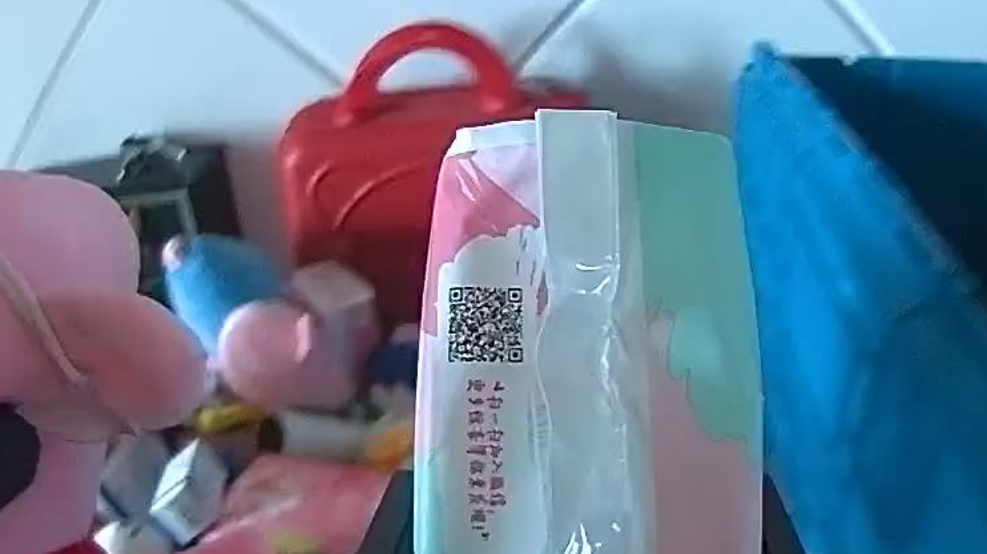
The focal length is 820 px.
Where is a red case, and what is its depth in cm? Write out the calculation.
Position in the image: (358, 160)
Edges: (322, 259), (489, 46)
Span in pixels = √((489 - 322)² + (259 - 46)²) = 271 px
Real span ≈ 24.1 cm
Depth = focal length × real span / span in pixels = 820 × 24.1 / 271 = 72.9 cm
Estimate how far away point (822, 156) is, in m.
0.418
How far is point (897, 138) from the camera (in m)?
0.627
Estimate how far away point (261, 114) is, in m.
0.825
